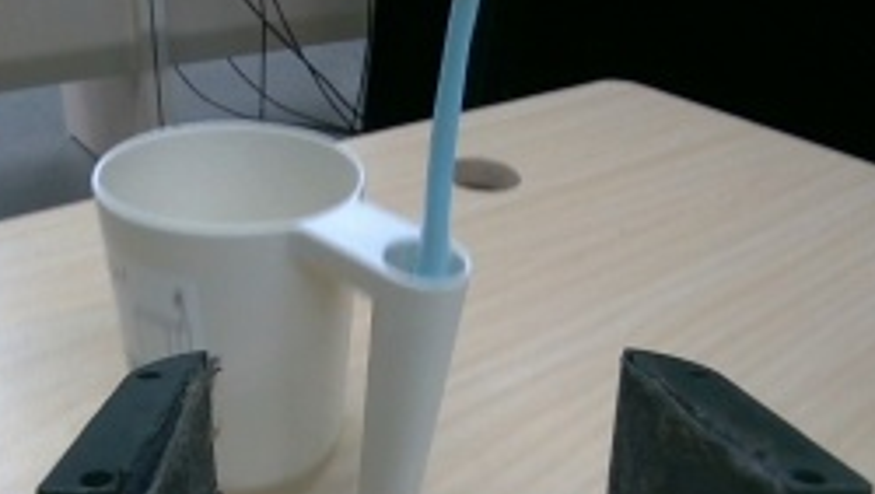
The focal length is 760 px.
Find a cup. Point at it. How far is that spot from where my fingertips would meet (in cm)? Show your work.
Where the fingertips would meet: at (418, 400), depth ≈ 11.4 cm
Cup: at (253, 239), depth ≈ 18.7 cm
Forward = object depth − fingertip depth = 18.7 − 11.4 = 7.3 cm
Right of the fingertips ≈ -3.4 cm
Down from the fingertips ≈ -3.5 cm
Straight-line distance = √(forward² + right² + down²) = √(7.3² + (-3.4)² + (-3.5)²) = 8.8 cm
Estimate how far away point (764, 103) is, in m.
1.116
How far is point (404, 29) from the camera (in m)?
1.424
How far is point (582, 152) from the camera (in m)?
0.501
